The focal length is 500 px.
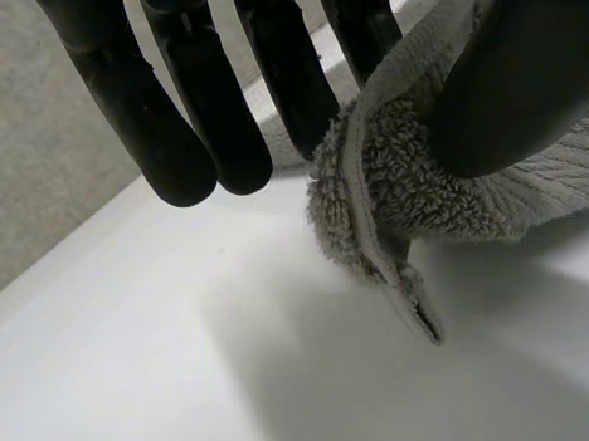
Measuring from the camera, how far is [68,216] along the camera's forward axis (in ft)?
1.981

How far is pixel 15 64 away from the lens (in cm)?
54.8

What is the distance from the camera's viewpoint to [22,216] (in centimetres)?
58.5

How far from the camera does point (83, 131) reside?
1.935 ft

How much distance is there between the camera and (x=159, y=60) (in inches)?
23.60

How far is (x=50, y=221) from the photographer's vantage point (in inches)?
23.54

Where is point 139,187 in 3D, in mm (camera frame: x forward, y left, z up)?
(571, 176, 38)

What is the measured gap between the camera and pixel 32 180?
580 mm

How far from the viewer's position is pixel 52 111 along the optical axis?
0.572m

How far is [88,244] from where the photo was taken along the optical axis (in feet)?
1.586
